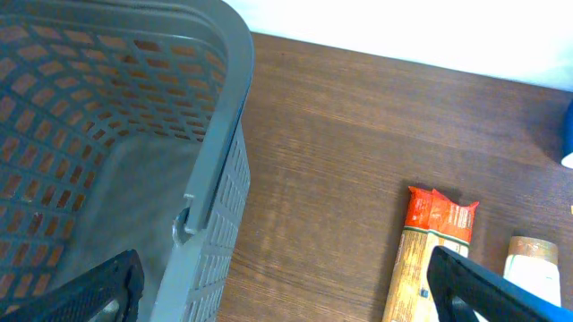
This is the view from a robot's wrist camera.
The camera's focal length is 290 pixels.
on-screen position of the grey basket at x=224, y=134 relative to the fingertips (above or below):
above
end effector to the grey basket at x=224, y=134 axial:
10 centimeters
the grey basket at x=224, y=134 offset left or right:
left 4 centimeters
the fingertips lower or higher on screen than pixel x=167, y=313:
higher
